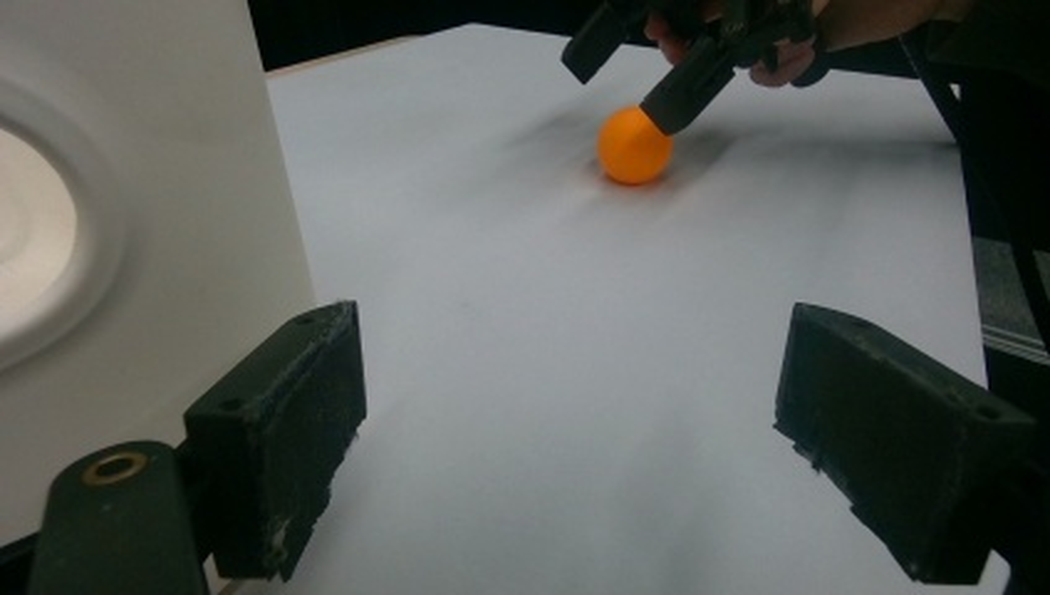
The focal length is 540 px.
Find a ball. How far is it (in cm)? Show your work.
Pixel: (635, 145)
Edge pixels: (604, 123), (657, 175)
Apparent size = √((657 - 604)² + (175 - 123)²) = 74 px
Actual size ≈ 3.9 cm
Distance from the camera = focal length · actual size / apparent size = 540 · 3.9 / 74 = 28.5 cm
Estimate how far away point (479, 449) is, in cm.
15.4
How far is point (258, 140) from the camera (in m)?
0.098
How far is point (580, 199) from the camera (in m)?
0.286
